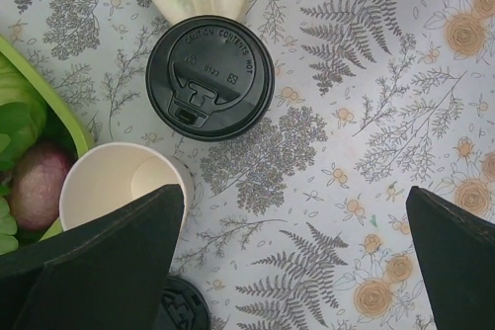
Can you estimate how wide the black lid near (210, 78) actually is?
Roughly 87 mm.
